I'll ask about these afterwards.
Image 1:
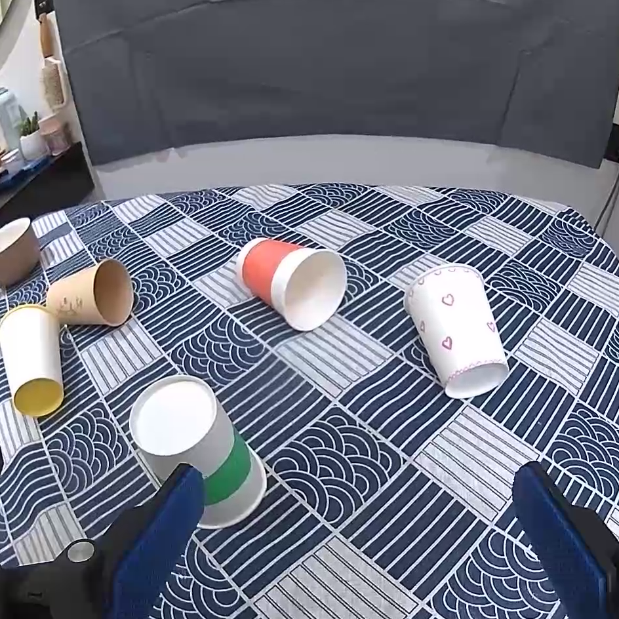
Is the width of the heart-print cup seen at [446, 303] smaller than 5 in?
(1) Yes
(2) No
(1) Yes
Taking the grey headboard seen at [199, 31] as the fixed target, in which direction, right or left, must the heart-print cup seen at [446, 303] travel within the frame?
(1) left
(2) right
(1) left
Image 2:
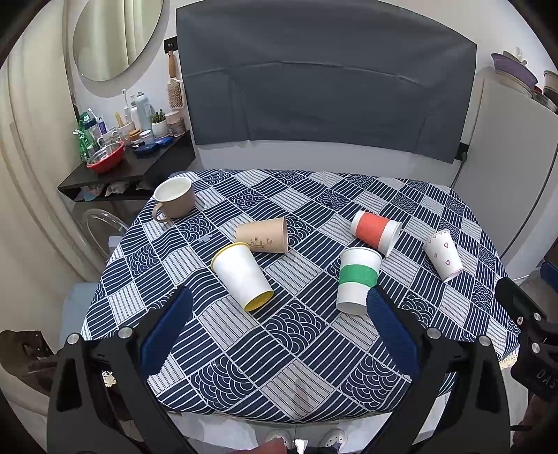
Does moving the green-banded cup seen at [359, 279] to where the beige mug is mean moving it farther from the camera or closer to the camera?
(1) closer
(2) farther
(2) farther
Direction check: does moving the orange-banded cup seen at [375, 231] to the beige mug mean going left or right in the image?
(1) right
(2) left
(2) left
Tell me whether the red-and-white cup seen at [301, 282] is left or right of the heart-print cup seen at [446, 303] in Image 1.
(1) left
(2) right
(1) left
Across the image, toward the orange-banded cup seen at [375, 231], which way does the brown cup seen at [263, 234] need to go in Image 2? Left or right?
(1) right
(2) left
(1) right
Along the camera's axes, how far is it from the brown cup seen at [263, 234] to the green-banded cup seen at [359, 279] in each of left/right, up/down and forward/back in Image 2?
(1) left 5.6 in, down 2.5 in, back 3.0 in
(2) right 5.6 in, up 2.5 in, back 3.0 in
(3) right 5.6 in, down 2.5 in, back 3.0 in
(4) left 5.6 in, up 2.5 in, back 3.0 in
(3) right 5.6 in, down 2.5 in, back 3.0 in
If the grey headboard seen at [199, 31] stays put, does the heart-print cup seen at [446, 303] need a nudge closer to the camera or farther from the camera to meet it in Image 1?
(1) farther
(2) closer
(1) farther
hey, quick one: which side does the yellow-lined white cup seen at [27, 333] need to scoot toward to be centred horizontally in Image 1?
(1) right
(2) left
(1) right
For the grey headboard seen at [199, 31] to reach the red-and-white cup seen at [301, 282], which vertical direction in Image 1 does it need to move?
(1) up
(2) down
(2) down
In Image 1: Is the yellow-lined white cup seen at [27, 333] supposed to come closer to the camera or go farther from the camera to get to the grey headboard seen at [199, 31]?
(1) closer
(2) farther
(2) farther
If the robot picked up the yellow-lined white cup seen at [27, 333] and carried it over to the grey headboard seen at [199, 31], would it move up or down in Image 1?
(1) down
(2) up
(2) up
